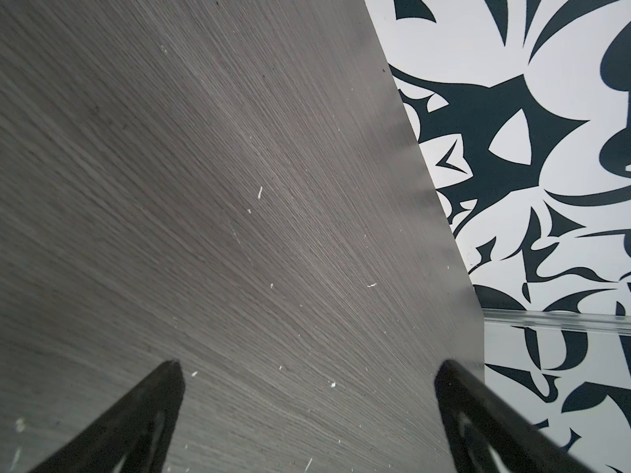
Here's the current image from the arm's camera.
Measured from the camera, is the spot at pixel column 577, row 364 farther than the spot at pixel column 234, row 71? (Y/N)

Y.

How far is the spot at pixel column 577, row 364 located from the spot at pixel column 370, row 310? (Unit: cm)

81 cm.

Distance of the spot at pixel column 28, row 253 from camera < 7.1 cm? (Y/N)

N.

For this image, is the camera closer to the spot at pixel column 245, row 274 or not, when compared with the spot at pixel column 129, row 403? (Y/N)

N.

